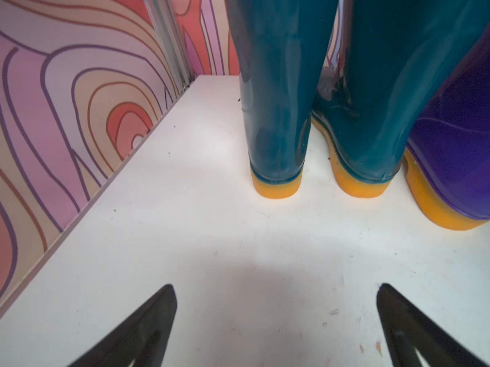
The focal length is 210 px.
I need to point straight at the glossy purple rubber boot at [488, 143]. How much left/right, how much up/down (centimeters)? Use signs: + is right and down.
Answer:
[15.6, -4.3]
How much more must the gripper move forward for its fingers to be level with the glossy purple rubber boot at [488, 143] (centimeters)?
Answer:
8.3
